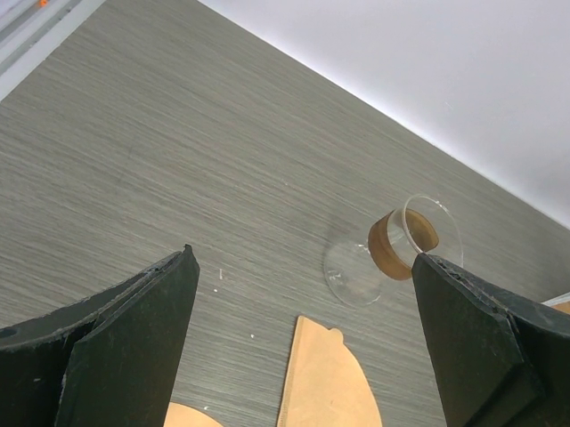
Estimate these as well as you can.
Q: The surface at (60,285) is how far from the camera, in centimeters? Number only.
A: 32.4
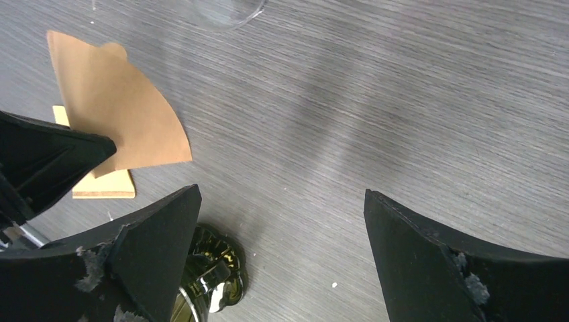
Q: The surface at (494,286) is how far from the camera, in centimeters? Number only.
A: 5.7
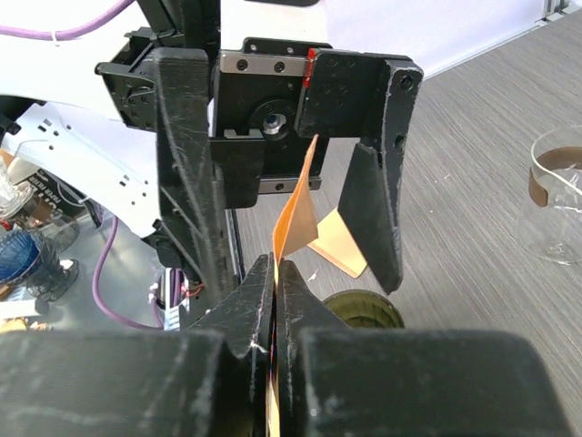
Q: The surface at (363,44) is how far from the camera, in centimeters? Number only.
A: 74.1
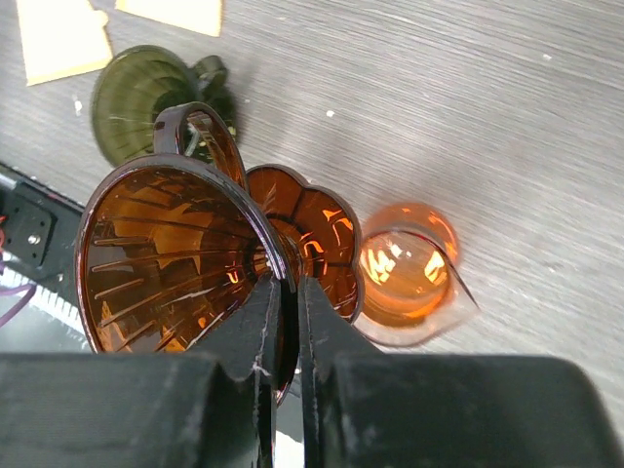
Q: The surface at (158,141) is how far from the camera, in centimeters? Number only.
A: 14.9
